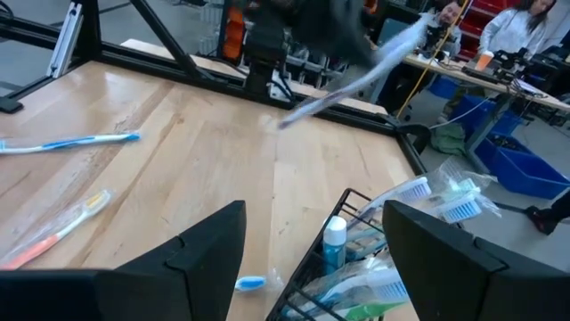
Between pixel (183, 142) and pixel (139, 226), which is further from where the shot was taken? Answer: pixel (183, 142)
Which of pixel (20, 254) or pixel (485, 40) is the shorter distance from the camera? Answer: pixel (20, 254)
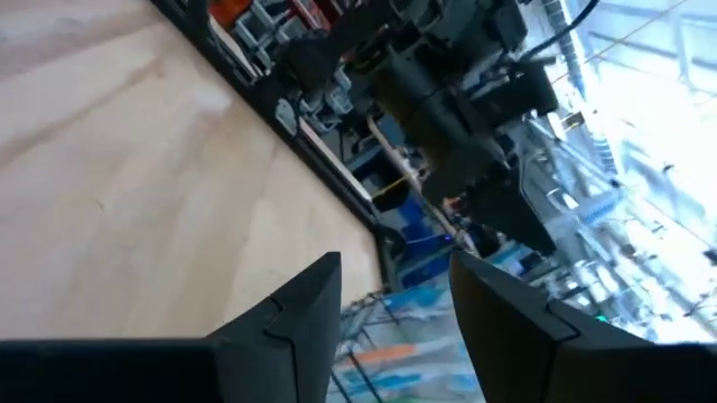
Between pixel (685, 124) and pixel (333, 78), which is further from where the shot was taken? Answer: pixel (685, 124)
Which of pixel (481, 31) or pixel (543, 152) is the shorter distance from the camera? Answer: pixel (481, 31)
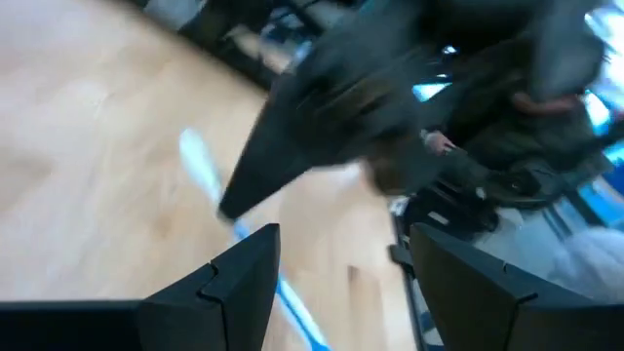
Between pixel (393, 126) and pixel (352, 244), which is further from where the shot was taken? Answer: pixel (352, 244)
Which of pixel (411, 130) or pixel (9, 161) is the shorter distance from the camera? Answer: pixel (411, 130)
